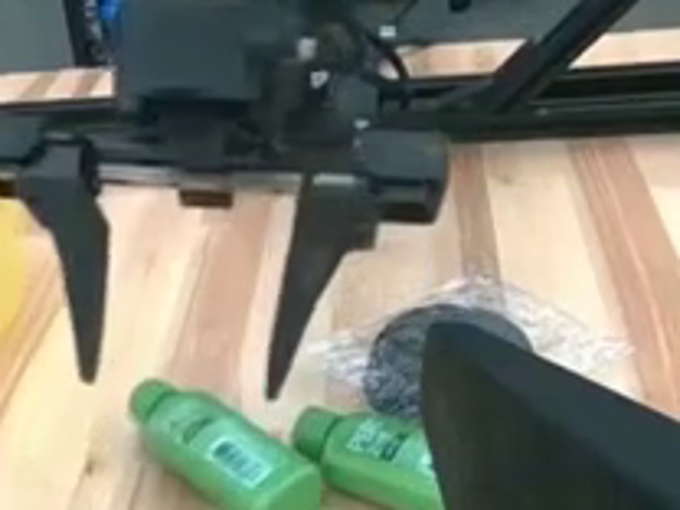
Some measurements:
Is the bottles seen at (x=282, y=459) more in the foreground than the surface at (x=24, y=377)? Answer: Yes.
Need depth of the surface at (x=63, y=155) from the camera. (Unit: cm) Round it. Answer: Looks like 39 cm.
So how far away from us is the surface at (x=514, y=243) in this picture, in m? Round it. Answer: It's about 0.64 m away.
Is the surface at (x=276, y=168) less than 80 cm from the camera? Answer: Yes.
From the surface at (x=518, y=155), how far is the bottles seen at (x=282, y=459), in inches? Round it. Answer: About 14 in apart.
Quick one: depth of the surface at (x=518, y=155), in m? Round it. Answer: Maybe 0.74 m.
